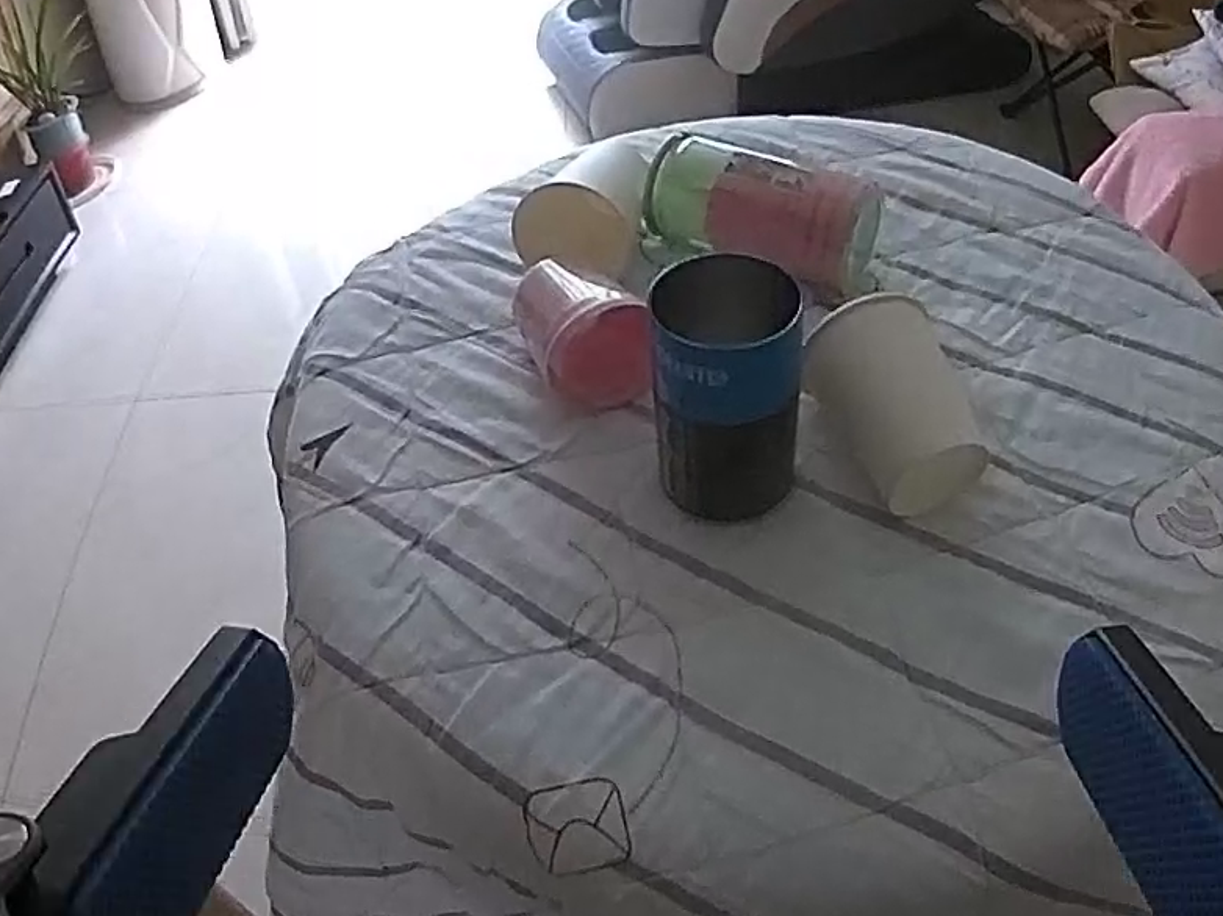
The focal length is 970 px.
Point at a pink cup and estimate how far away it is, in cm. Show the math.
Pixel: (590, 338)
Edge pixels: (559, 393), (606, 284)
Span in the image = √((606 − 559)² + (393 − 284)²) = 119 px
Actual span ≈ 5.9 cm
Depth = focal length × actual span / span in the image = 970 × 5.9 / 119 = 48.1 cm
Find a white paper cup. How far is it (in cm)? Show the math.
Pixel: (885, 380)
Edge pixels: (839, 308), (961, 491)
Span in the image = √((961 − 839)² + (491 − 308)²) = 220 px
Actual span ≈ 10.3 cm
Depth = focal length × actual span / span in the image = 970 × 10.3 / 220 = 45.4 cm
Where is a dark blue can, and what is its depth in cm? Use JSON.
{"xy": [737, 408], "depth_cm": 39.4}
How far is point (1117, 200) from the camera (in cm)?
108.9
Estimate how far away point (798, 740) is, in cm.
35.9
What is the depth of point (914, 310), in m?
0.457
